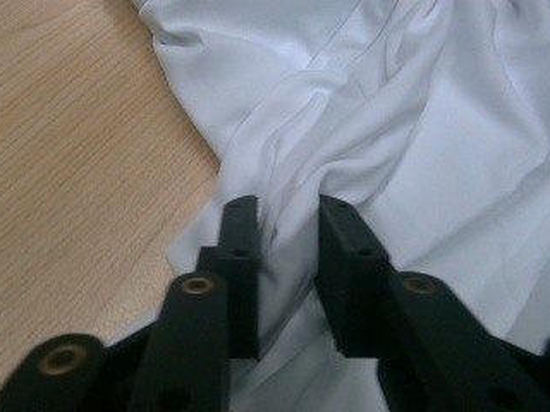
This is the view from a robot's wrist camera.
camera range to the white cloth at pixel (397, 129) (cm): 12.3
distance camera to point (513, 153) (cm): 12.8
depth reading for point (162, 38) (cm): 12.9
